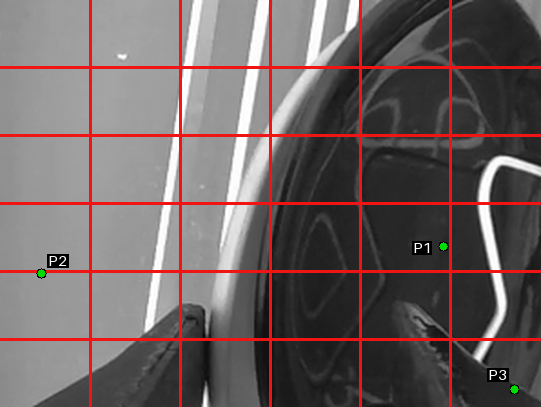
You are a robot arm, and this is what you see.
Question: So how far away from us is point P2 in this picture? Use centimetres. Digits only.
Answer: 32.7

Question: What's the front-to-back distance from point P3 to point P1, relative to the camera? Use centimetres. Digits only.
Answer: 8.2

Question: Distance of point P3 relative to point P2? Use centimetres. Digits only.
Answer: 27.1

